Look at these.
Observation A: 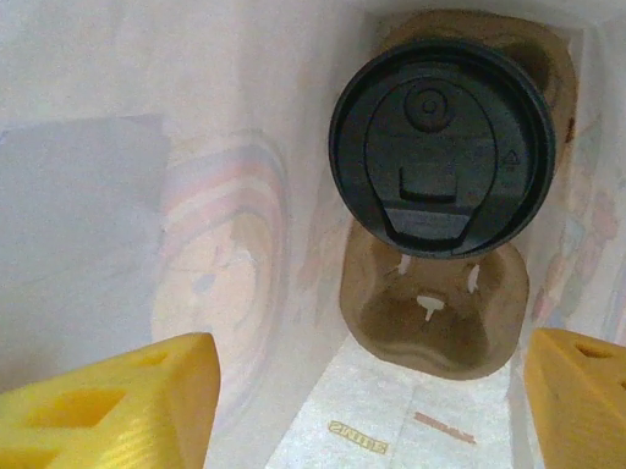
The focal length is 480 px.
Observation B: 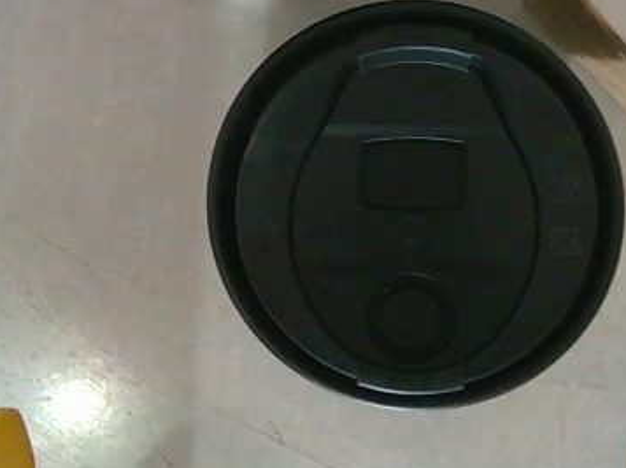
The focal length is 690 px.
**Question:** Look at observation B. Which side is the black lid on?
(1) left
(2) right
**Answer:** 2

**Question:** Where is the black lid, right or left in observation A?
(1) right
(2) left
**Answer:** 1

